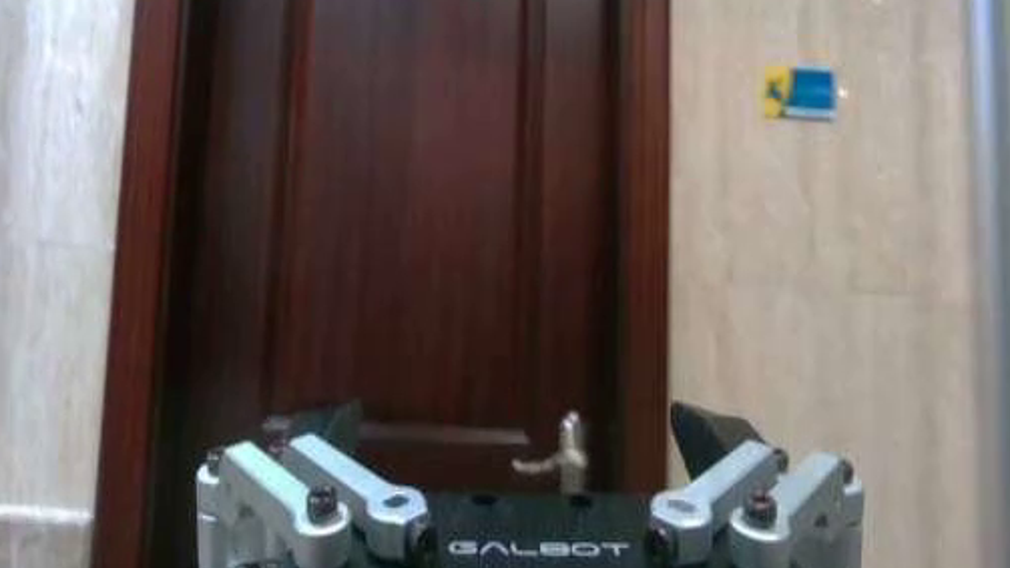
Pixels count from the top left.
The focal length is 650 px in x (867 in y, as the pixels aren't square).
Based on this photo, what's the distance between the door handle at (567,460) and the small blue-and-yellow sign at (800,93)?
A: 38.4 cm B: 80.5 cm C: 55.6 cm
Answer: C
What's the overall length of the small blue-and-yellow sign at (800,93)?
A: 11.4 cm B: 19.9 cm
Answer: A
